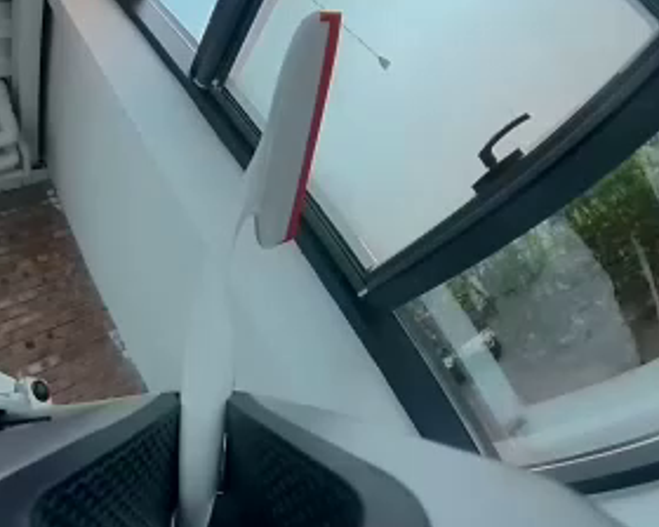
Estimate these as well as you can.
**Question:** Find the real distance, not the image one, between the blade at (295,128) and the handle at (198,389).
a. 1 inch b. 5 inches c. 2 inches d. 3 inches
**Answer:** d. 3 inches

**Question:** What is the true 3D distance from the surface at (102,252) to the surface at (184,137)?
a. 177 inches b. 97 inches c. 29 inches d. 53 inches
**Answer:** c. 29 inches

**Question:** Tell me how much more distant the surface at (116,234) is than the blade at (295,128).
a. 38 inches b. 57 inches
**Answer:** a. 38 inches

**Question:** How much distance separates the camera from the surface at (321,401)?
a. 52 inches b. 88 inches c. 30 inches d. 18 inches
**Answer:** c. 30 inches

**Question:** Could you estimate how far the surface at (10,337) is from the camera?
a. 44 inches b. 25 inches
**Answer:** a. 44 inches

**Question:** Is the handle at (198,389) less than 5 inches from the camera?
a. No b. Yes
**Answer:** b. Yes

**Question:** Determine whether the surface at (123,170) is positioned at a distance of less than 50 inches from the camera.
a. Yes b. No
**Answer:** a. Yes

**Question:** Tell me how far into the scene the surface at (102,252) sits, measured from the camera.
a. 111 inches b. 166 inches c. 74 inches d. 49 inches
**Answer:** d. 49 inches

